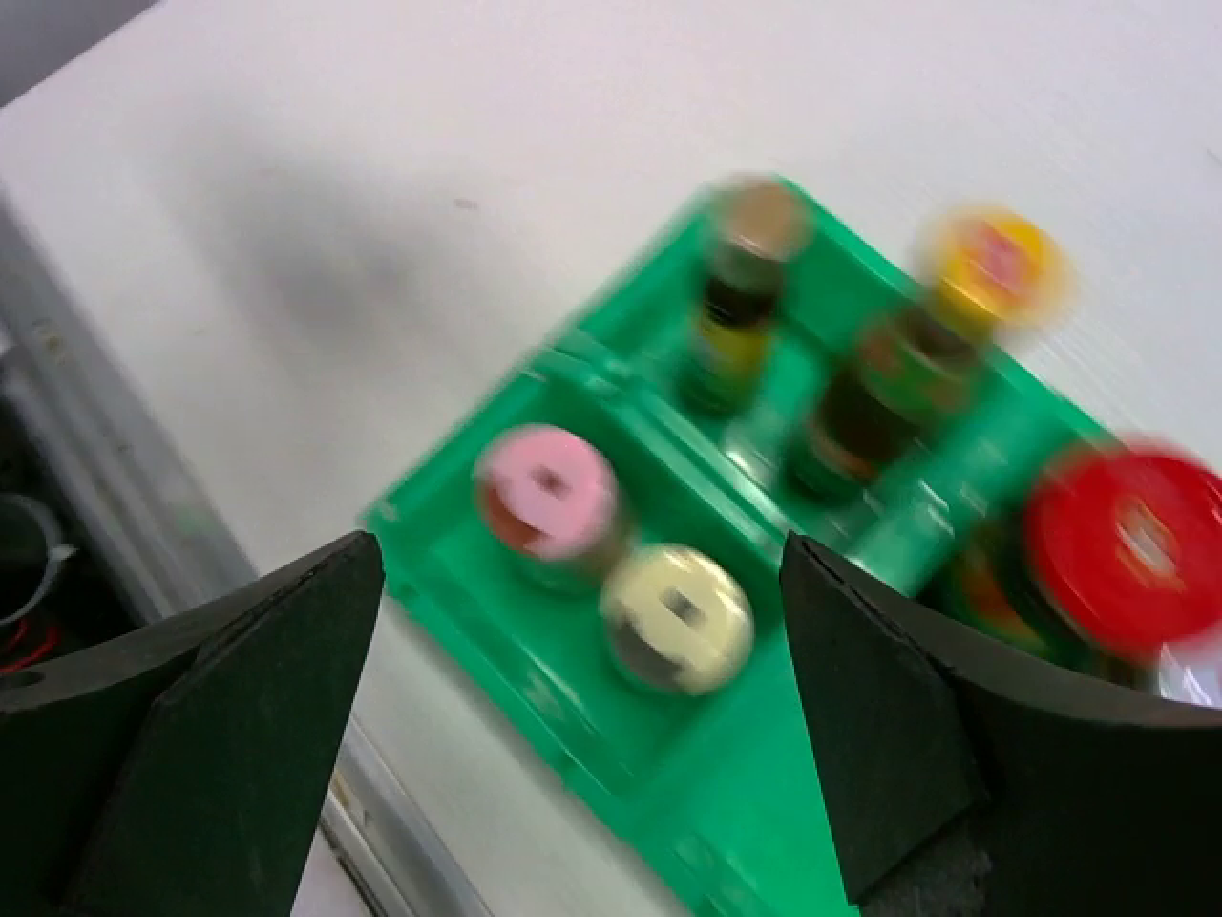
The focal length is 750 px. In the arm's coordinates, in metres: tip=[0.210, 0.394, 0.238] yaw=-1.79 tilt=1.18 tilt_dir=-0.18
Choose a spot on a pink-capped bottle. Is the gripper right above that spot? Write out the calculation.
Pink-capped bottle: at (548, 503)
Where the gripper would land: (620, 609)
Error right in the picture: about -0.026 m
Error up in the picture: about 0.038 m
Picture right, in the arm's axes = (cos(yaw), sin(yaw)) = (cos(-1.79), sin(-1.79)) = (-0.217, -0.976)
Picture up, in the arm's axes = (-sin(yaw), cos(yaw)) = (0.976, -0.217)
Move = error right * picture right + error up * picture up = -0.026 * (-0.217, -0.976) + 0.038 * (0.976, -0.217) = (0.043, 0.017) m
New position = tip + move = (0.210, 0.394) + (0.043, 0.017) = (0.253, 0.411) m
Length of the move = sqrt(0.043^2 + 0.017^2) = 0.046 m
Lined up (within 0.02 m)? 0.046 >= 0.02, so no
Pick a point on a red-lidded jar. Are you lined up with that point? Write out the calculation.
Red-lidded jar: at (1127, 545)
Where the gripper would land: (620, 609)
Error right in the picture: about 0.151 m
Error up in the picture: about 0.015 m
Picture right, in the arm's axes = (cos(yaw), sin(yaw)) = (cos(-1.79), sin(-1.79)) = (-0.217, -0.976)
Picture up, in the arm's axes = (-sin(yaw), cos(yaw)) = (0.976, -0.217)
Move = error right * picture right + error up * picture up = 0.151 * (-0.217, -0.976) + 0.015 * (0.976, -0.217) = (-0.018, -0.151) m
New position = tip + move = (0.210, 0.394) + (-0.018, -0.151) = (0.192, 0.243) m
Length of the move = sqrt((-0.018)^2 + (-0.151)^2) = 0.152 m
Lined up (within 0.02 m)? 0.152 >= 0.02, so no
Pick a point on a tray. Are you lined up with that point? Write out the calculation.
Tray: at (764, 814)
Where the gripper would land: (620, 609)
Error right in the picture: about 0.056 m
Error up in the picture: about -0.079 m
Picture right, in the arm's axes = (cos(yaw), sin(yaw)) = (cos(-1.79), sin(-1.79)) = (-0.217, -0.976)
Picture up, in the arm's axes = (-sin(yaw), cos(yaw)) = (0.976, -0.217)
Move = error right * picture right + error up * picture up = 0.056 * (-0.217, -0.976) + (-0.079) * (0.976, -0.217) = (-0.089, -0.038) m
New position = tip + move = (0.210, 0.394) + (-0.089, -0.038) = (0.121, 0.356) m
Length of the move = sqrt((-0.089)^2 + (-0.038)^2) = 0.097 m
Lined up (within 0.02 m)? 0.097 >= 0.02, so no
